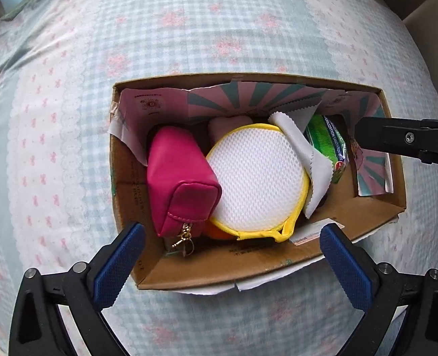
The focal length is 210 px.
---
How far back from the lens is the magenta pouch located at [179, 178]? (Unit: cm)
15.1 centimetres
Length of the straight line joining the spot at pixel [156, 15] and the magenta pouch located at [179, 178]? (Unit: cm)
30.7 centimetres
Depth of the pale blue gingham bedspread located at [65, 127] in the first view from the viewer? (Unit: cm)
23.6 centimetres
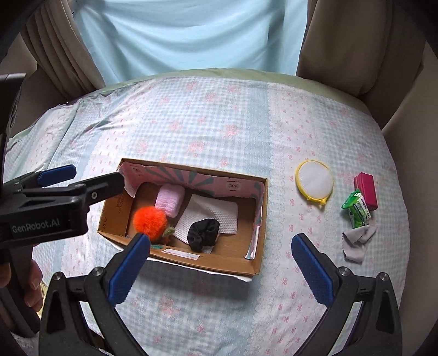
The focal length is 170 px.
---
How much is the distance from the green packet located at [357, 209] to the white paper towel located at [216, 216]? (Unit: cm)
34.4 centimetres
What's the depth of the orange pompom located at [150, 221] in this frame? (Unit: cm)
31.2 centimetres
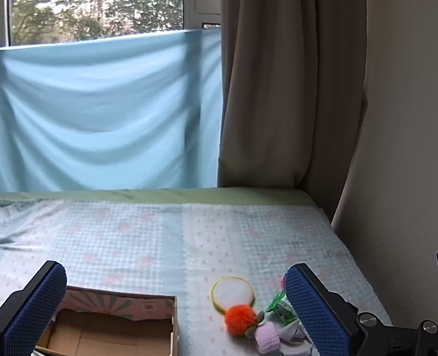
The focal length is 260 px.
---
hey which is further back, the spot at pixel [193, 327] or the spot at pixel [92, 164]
the spot at pixel [92, 164]
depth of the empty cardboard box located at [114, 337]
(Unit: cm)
47.9 centimetres
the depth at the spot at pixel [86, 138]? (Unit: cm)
110.2 centimetres
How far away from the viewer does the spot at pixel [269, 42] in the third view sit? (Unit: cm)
82.4 centimetres
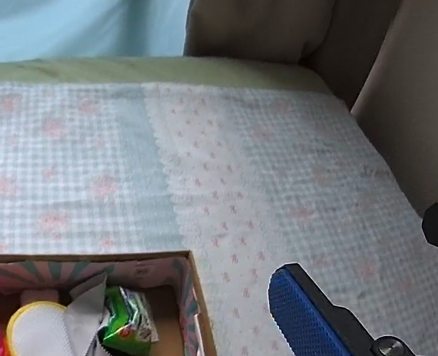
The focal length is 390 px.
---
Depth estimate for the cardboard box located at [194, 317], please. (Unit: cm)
45.8 centimetres
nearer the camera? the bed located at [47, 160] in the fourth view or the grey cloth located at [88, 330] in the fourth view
the grey cloth
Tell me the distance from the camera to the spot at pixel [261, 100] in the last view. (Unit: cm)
90.3 centimetres
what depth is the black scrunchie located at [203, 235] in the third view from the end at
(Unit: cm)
32.5 centimetres
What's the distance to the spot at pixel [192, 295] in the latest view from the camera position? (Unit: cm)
47.4 centimetres
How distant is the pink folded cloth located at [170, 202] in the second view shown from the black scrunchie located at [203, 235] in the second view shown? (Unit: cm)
9.8 centimetres
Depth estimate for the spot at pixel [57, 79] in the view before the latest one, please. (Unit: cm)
94.6 centimetres
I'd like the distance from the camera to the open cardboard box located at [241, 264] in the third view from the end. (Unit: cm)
27.3 centimetres
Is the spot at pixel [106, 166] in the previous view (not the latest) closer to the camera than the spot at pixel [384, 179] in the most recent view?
nope
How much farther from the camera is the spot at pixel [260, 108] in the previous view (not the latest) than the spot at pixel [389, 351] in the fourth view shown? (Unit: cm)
86.4 centimetres
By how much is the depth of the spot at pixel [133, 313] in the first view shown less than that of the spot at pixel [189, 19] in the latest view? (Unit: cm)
71.4 centimetres
